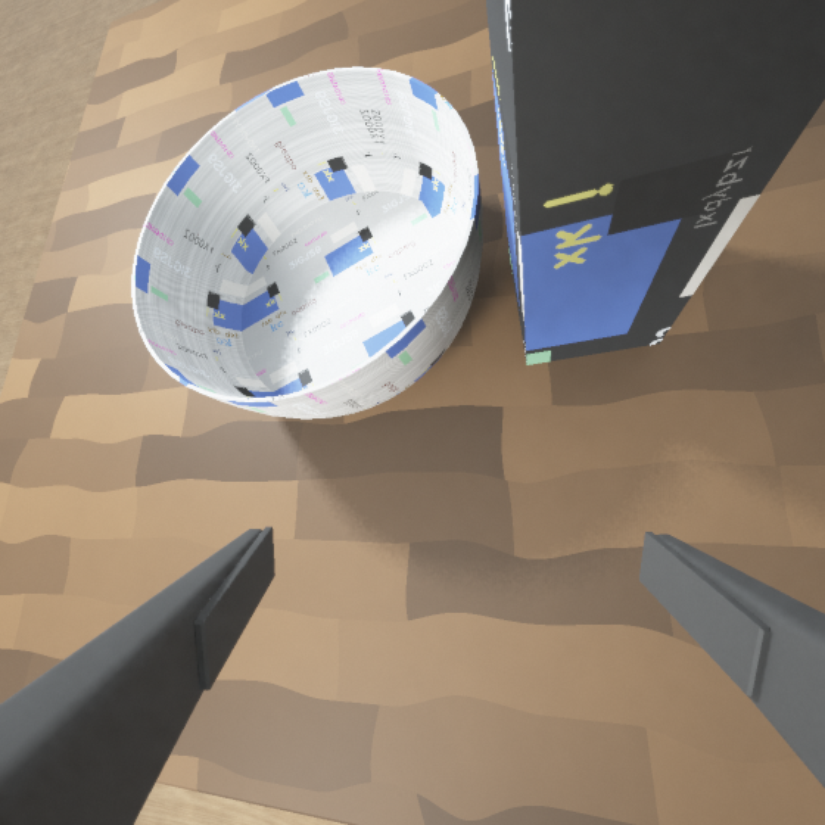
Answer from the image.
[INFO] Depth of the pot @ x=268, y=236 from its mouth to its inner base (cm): 6
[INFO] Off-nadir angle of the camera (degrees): 22
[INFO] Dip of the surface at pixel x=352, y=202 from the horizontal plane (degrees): 1
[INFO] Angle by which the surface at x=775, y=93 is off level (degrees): 90
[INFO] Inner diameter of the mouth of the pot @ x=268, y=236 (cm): 15
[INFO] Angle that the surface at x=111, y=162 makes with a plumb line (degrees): 90
